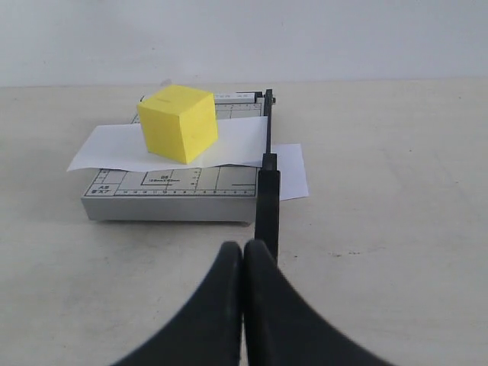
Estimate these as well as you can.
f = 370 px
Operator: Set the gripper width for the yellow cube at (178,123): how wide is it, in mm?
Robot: 82
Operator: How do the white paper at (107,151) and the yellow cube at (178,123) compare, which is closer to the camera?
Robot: yellow cube
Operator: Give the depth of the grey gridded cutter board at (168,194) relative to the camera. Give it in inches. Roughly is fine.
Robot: 14
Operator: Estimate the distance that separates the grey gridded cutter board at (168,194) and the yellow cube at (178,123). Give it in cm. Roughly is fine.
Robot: 7
